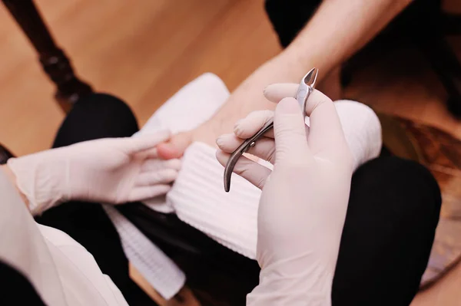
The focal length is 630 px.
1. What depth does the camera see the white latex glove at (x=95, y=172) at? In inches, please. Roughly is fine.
27 inches
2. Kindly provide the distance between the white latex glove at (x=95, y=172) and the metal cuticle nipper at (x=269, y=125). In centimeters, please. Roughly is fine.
23 centimeters
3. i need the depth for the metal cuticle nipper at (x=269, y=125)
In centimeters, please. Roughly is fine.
54 centimeters
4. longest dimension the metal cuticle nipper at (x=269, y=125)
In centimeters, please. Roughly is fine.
13 centimeters
